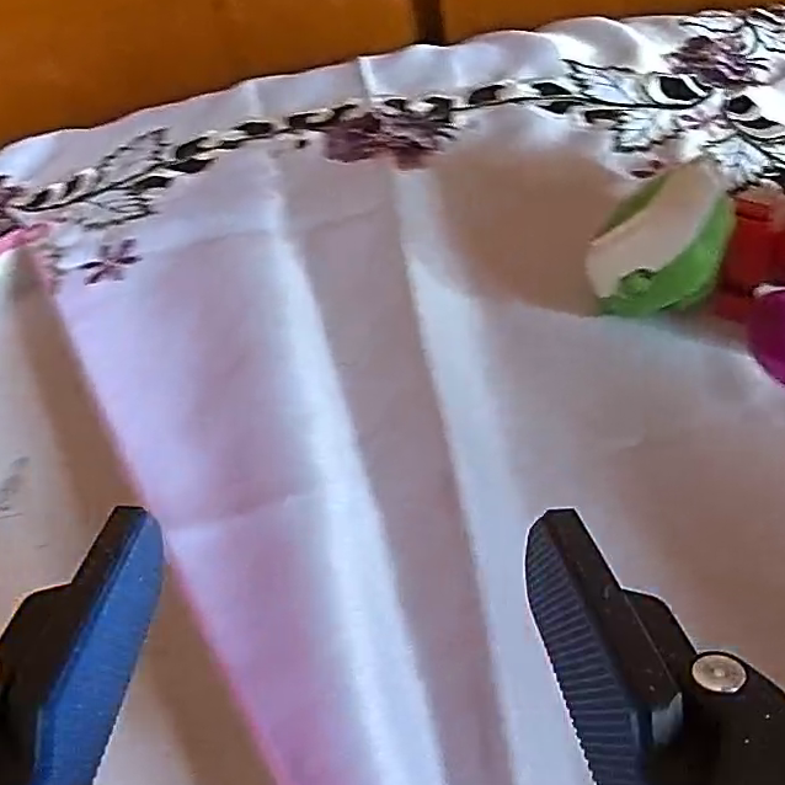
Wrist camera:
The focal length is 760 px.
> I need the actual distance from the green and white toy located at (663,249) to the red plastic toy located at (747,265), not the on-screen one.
about 0.042 m
